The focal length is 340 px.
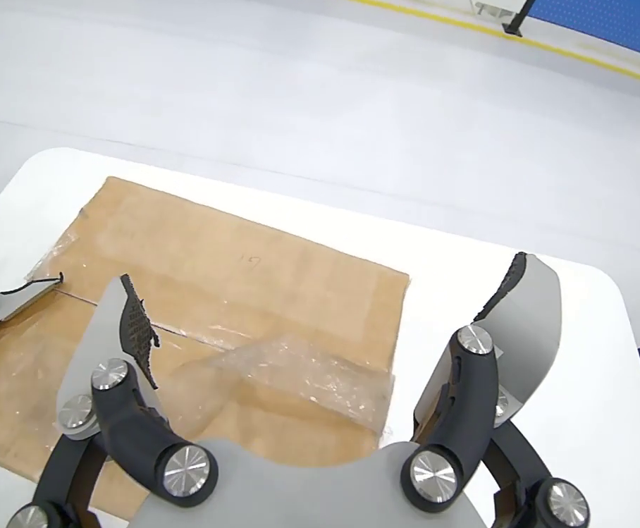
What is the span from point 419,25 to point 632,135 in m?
1.543

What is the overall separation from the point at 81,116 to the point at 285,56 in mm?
1038

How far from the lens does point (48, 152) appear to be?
0.532 meters

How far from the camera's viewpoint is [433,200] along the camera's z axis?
4.801 feet

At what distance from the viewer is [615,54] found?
238.7 centimetres

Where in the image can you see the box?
(228, 278)

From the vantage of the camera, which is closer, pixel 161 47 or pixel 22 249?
pixel 22 249

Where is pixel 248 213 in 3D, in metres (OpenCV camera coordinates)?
(-0.122, -0.075, 0.525)

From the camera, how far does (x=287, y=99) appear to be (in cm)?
162.4

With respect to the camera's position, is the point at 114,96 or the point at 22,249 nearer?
the point at 22,249

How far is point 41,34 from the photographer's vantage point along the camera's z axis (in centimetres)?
162.7

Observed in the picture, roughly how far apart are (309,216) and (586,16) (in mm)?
2999

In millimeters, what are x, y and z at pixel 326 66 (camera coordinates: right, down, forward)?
(5, -1069, 1787)

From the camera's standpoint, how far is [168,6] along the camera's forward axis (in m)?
1.868

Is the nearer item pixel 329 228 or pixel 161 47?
pixel 329 228

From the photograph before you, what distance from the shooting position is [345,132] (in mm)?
1571

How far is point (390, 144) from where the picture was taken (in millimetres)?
1579

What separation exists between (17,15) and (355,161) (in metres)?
2.051
